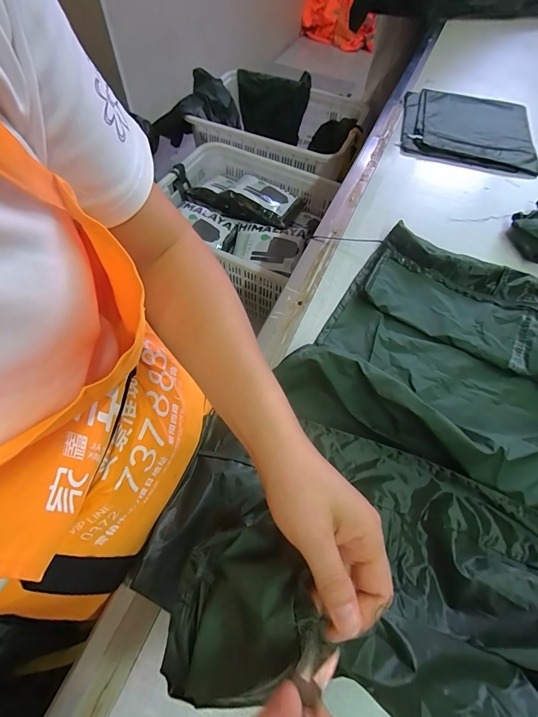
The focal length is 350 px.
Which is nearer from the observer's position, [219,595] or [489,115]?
[219,595]

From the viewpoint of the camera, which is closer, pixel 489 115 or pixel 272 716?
pixel 272 716

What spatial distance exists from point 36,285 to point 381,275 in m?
0.501

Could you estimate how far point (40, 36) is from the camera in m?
0.152

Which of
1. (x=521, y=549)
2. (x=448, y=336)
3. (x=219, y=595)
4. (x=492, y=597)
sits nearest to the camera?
(x=219, y=595)

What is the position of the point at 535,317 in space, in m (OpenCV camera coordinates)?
(0.402, -0.065, 0.516)

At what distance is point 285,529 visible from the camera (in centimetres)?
22.3

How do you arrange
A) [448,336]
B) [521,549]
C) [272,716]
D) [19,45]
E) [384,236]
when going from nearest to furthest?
[19,45], [272,716], [521,549], [448,336], [384,236]

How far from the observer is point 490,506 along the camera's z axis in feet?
1.333

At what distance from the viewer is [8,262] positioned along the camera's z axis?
0.509 feet

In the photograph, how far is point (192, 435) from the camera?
38.8 cm

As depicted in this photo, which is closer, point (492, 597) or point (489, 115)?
point (492, 597)

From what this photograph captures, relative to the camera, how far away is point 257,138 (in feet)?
4.821

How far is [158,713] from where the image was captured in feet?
1.073

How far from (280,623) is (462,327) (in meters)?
0.466

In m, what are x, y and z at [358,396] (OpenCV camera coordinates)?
(0.107, 0.042, 0.421)

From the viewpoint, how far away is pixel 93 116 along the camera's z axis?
0.635ft

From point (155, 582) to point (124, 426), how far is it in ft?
0.497

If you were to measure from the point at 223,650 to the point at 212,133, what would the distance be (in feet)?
5.935

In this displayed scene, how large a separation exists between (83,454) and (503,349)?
1.761 feet

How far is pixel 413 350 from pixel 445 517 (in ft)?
0.719

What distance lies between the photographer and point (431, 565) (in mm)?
383

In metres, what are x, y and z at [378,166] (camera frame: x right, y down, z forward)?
(0.245, -0.434, 0.744)
